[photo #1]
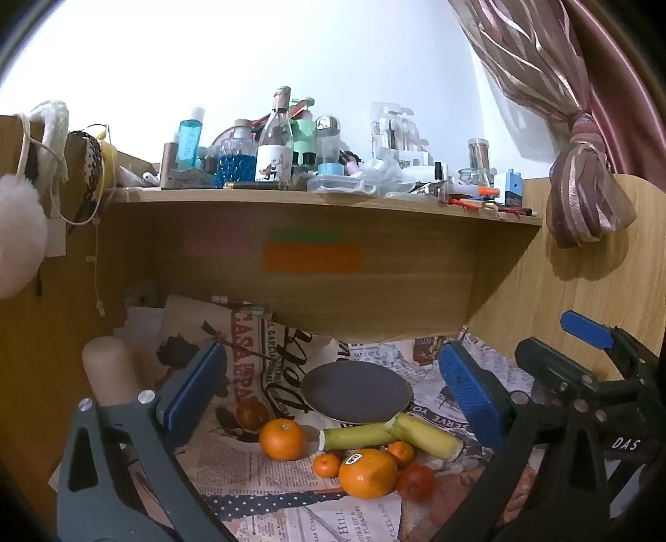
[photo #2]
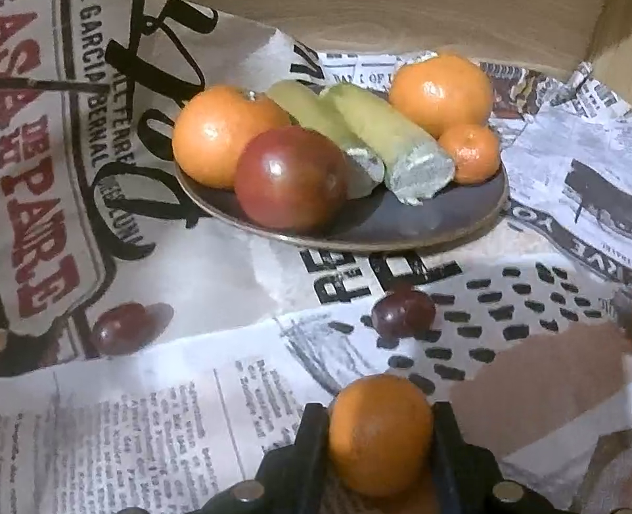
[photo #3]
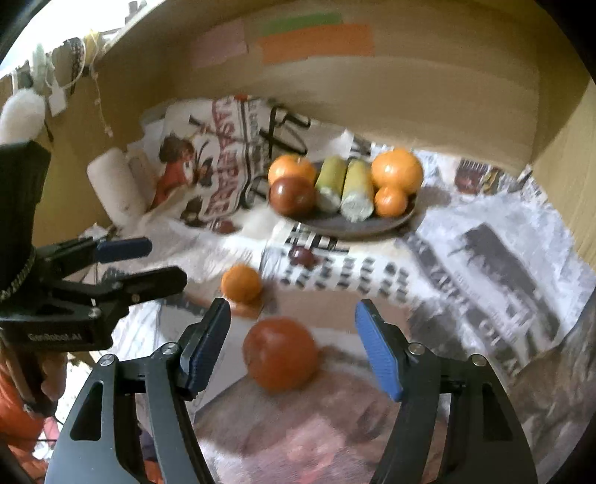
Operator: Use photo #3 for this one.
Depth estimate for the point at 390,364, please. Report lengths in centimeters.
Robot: 6.7
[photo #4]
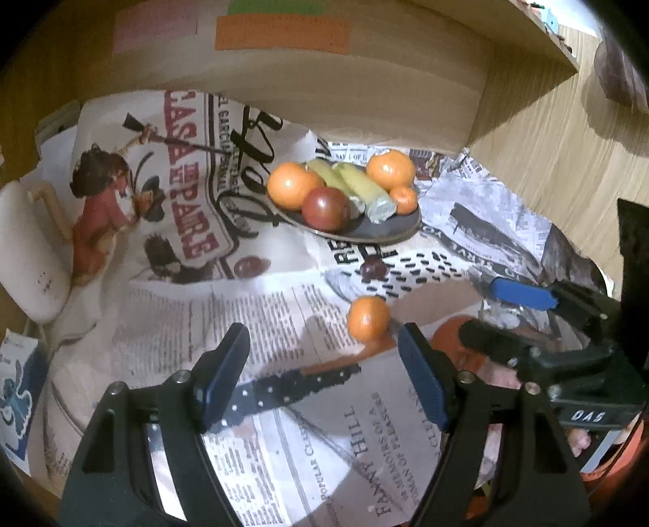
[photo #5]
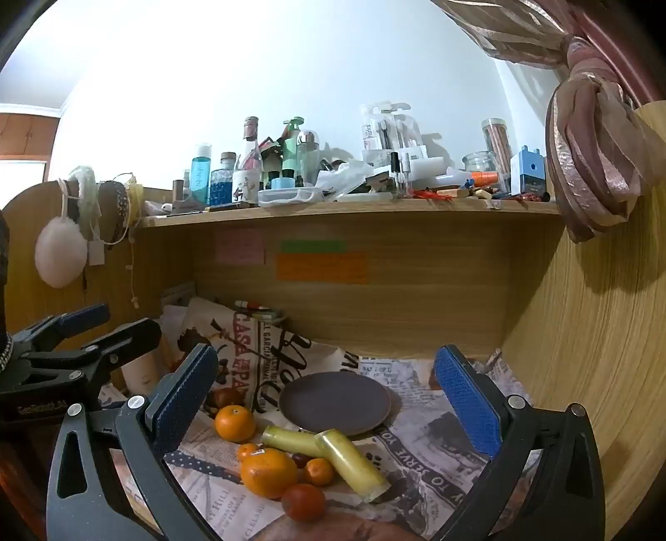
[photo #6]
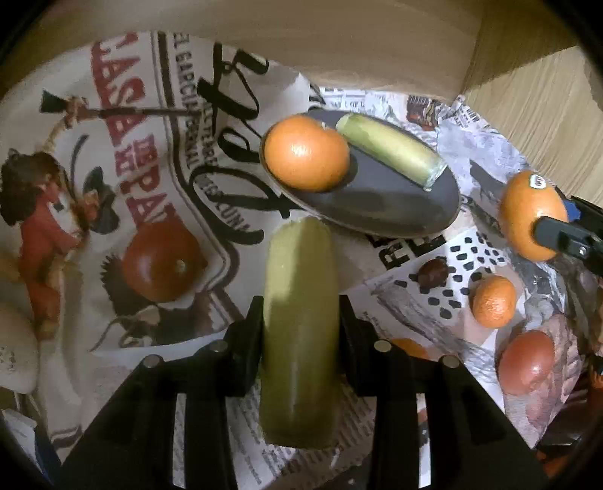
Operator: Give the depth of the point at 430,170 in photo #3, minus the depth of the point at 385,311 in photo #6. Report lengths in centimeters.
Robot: 20.2
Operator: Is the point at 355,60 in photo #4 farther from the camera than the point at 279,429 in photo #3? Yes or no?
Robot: yes
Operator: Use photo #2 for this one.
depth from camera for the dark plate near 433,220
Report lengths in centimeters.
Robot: 19.8
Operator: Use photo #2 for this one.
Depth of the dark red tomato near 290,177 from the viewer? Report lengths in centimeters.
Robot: 15.3
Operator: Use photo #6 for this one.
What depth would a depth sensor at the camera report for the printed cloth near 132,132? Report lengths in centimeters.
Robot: 12.8
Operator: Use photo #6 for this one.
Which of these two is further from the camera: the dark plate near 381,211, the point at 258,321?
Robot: dark plate near 381,211
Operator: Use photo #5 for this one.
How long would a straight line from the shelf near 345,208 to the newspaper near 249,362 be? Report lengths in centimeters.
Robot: 35.6
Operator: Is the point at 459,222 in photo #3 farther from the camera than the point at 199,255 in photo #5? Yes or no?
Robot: no
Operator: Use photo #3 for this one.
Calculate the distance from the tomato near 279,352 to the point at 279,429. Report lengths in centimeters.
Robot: 5.5
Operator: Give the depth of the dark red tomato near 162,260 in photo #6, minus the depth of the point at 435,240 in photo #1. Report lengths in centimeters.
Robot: -46.4
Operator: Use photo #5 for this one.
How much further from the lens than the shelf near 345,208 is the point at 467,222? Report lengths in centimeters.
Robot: 14.8
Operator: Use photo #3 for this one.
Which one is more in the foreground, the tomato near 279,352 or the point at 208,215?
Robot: tomato near 279,352
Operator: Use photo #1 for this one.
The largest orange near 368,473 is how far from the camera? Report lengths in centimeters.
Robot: 20.3
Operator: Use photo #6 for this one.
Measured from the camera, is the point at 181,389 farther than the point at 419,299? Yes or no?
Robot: no
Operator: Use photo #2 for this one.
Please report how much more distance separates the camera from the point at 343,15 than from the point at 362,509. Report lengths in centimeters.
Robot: 21.7
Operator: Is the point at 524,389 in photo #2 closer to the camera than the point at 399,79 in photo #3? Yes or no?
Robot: yes
